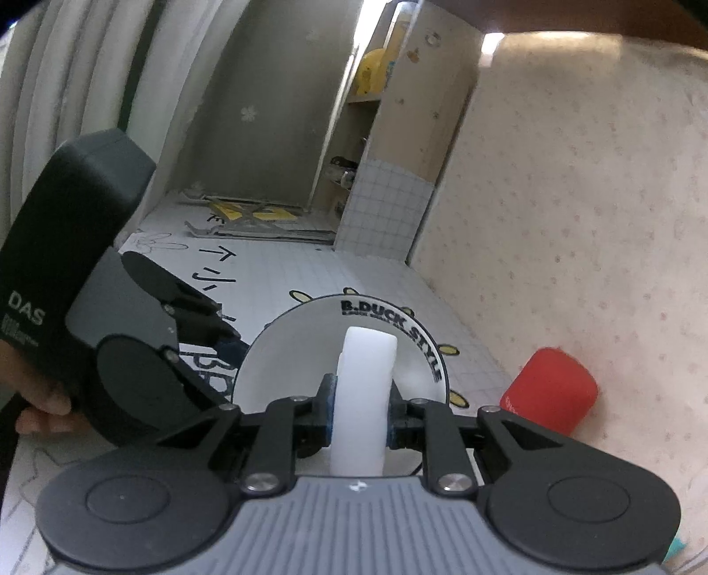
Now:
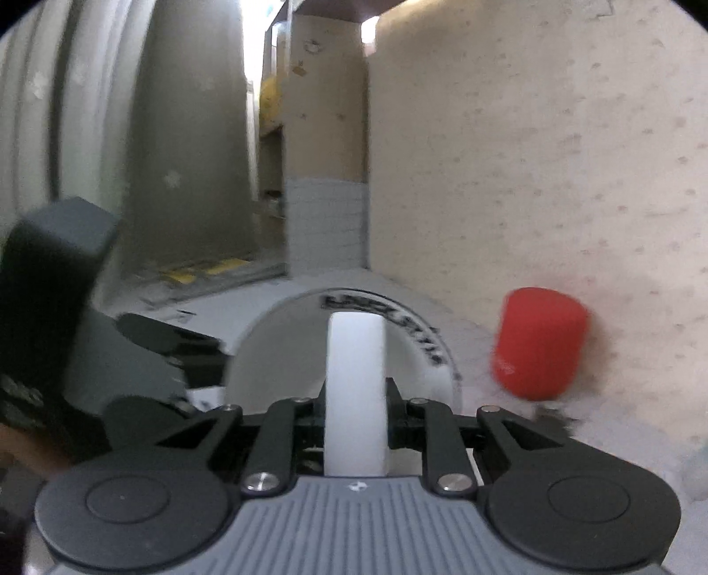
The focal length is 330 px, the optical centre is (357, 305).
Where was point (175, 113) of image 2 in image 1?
[273, 51]
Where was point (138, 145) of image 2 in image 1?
[227, 69]
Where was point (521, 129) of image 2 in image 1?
[603, 201]
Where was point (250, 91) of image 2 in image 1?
[353, 55]
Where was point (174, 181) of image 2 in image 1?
[249, 115]
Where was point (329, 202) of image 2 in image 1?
[395, 190]
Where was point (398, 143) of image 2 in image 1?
[482, 162]
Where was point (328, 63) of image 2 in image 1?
[440, 59]
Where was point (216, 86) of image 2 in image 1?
[321, 39]
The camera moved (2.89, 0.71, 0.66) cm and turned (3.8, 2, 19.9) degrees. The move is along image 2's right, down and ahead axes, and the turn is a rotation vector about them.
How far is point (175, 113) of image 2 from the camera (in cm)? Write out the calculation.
Match in image 1: (273, 51)
Lens distortion: too large to triangulate
Estimated depth ≈ 49.9 cm
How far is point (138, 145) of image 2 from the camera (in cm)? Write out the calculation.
Match in image 1: (227, 69)
Lens distortion: too large to triangulate
Estimated depth ≈ 48.3 cm
